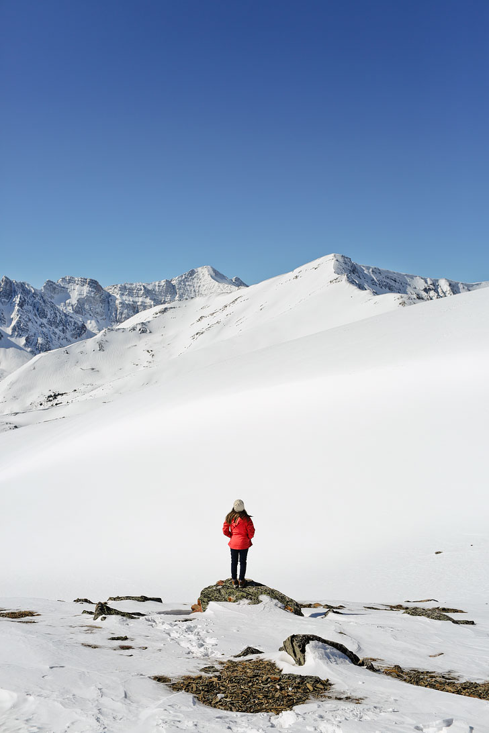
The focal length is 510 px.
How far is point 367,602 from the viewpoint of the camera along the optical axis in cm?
955

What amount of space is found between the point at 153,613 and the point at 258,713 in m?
4.03

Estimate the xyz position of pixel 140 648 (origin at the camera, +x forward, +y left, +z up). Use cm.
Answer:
(547, 112, -304)

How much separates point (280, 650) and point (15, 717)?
8.41 feet

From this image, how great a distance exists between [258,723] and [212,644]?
2.32m

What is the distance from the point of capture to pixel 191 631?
6.20 metres

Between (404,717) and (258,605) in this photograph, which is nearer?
(404,717)

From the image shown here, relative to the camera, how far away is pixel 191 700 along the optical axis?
13.0ft

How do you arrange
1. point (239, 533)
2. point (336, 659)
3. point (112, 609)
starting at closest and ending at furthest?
point (336, 659)
point (112, 609)
point (239, 533)

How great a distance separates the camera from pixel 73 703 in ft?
12.5

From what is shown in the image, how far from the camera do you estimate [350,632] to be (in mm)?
6227

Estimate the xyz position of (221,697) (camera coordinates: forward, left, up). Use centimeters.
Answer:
(412, 18, -268)

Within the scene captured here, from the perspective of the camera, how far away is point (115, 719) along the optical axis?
360 cm

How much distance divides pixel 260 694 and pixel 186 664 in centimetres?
111

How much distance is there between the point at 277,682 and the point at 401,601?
19.4 feet

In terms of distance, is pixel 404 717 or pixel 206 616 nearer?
pixel 404 717

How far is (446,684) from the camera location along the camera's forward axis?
179 inches

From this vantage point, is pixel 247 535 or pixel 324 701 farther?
pixel 247 535

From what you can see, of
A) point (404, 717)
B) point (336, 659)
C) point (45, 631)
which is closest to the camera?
point (404, 717)

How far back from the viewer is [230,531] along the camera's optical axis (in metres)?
8.52

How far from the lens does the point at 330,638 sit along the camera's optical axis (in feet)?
19.4

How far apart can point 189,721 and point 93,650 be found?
2062 mm

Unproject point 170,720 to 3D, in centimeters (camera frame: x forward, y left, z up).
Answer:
(358, 52, -249)
